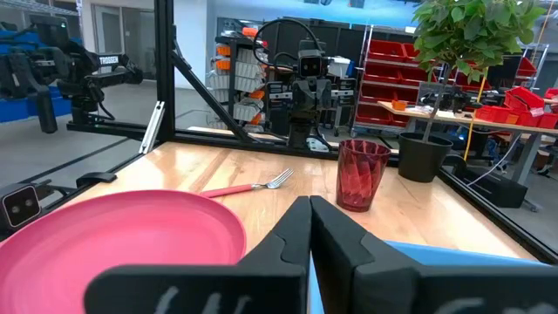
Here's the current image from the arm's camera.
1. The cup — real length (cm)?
roughly 12.6 centimeters
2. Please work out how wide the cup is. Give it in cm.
roughly 7.2 centimeters
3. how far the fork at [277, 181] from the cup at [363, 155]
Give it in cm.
roughly 18.8 centimeters
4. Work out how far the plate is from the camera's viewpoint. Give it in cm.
roughly 38.5 centimeters
